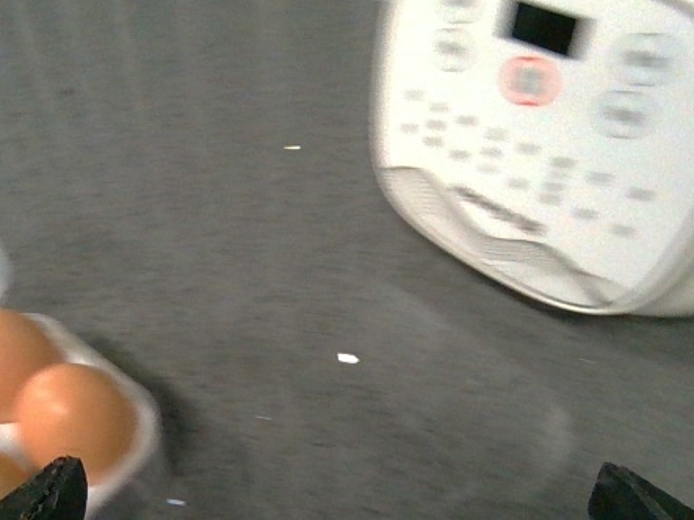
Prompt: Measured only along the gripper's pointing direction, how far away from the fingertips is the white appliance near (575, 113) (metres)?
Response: Approximately 0.158 m.

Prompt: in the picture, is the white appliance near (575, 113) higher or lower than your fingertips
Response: The white appliance near (575, 113) is higher in the picture.

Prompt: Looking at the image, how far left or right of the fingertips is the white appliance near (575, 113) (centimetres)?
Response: Roughly 9.8 cm to the right for the white appliance near (575, 113).

